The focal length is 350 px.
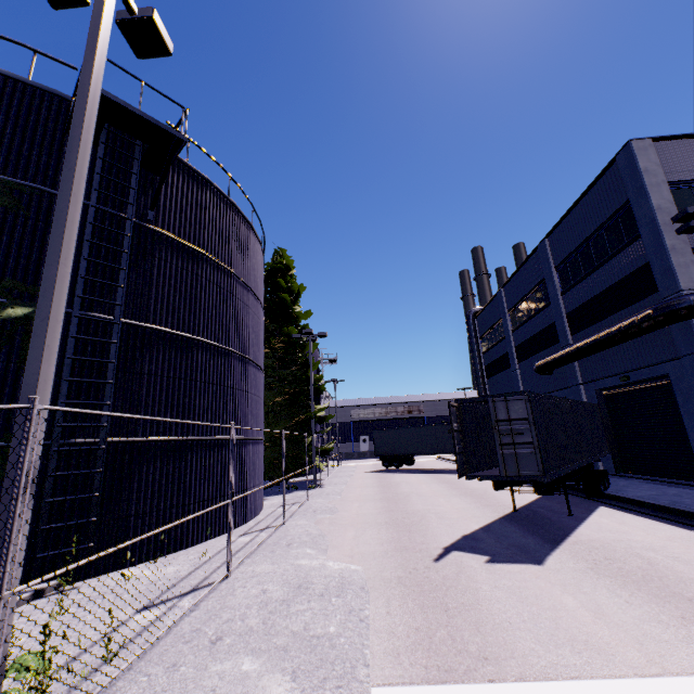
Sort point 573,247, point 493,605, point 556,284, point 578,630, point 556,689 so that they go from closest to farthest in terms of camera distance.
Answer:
point 556,689, point 578,630, point 493,605, point 573,247, point 556,284

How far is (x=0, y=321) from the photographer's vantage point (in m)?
7.64

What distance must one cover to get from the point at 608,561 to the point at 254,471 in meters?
11.1

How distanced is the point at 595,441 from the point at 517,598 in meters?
12.1

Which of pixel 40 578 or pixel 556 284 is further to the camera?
pixel 556 284

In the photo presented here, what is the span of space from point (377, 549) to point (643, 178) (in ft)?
61.7

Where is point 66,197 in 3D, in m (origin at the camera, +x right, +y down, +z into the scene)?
(-3.42, -1.82, 4.24)

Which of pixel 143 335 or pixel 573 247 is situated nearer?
pixel 143 335

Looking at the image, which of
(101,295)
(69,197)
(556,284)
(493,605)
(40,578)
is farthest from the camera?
(556,284)

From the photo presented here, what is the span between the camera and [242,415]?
1291 cm

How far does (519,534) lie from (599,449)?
333 inches

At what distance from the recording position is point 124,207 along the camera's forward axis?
32.8 ft

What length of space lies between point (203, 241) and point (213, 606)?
10554mm

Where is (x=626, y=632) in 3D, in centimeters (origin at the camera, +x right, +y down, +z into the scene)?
(374, 383, 465)

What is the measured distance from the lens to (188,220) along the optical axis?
11.7m

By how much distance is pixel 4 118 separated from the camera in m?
8.65

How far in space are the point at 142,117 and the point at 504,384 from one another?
32.3 m

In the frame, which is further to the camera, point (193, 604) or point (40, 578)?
point (193, 604)

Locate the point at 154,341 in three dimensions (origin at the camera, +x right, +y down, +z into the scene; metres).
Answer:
(-5.47, -0.17, 9.86)

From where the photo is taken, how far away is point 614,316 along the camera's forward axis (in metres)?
17.9

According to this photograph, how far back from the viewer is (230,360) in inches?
492

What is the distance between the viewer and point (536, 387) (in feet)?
87.2

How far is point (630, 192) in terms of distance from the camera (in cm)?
1605
